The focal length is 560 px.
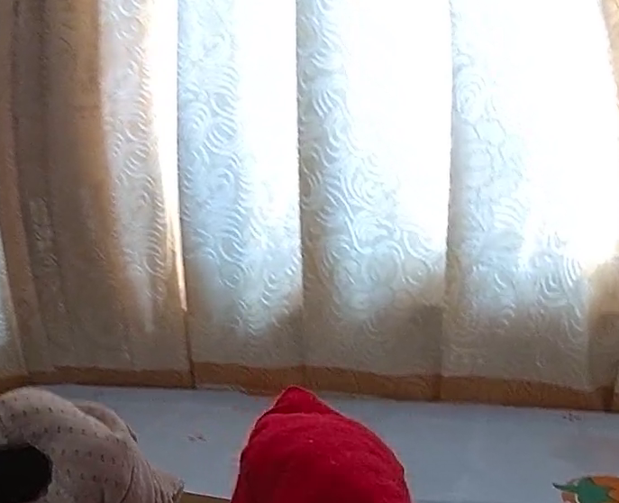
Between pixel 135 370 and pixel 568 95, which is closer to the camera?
pixel 568 95

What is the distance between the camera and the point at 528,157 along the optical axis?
1.591ft

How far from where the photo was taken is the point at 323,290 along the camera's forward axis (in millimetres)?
575

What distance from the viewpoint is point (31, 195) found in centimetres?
70.5

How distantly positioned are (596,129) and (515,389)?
26.9cm

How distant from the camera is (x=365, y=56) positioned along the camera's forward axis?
529 mm

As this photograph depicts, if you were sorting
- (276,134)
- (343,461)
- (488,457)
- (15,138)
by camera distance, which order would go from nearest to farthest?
1. (343,461)
2. (488,457)
3. (276,134)
4. (15,138)

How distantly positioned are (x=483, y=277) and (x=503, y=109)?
0.533ft

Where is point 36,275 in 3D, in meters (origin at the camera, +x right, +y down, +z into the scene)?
(-0.386, 0.014, 0.729)

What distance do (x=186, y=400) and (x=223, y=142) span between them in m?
0.294

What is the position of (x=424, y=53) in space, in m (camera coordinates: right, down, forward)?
(0.107, -0.198, 0.511)

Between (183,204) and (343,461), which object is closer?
(343,461)

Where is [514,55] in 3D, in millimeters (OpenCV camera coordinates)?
(186, -197, 482)

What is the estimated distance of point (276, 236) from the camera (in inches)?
23.15

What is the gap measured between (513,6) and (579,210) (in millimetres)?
208

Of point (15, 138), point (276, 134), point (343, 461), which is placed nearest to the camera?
point (343, 461)

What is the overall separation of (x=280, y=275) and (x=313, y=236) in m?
0.058

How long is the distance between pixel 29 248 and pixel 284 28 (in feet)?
1.501

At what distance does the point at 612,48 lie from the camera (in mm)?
453

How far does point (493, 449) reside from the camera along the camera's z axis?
413 millimetres

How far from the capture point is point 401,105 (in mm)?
523

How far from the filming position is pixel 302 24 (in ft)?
1.792

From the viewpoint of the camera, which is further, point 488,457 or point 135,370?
point 135,370
